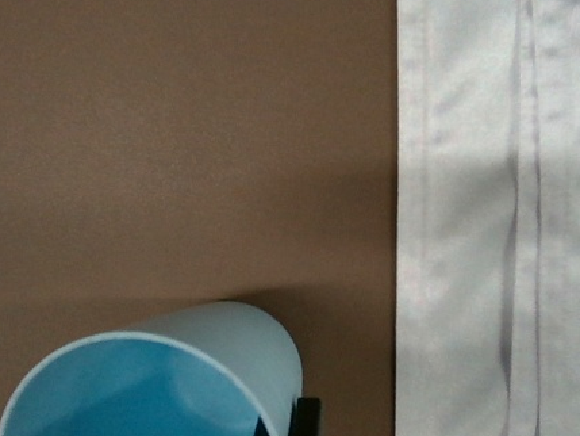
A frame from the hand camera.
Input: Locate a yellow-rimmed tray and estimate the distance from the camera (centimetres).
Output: I'd need a view that shows the yellow-rimmed tray, and this one doesn't.
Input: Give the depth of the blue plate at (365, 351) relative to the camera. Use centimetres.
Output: I can't find the blue plate in this picture.
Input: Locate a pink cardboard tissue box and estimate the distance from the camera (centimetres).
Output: I don't see a pink cardboard tissue box.
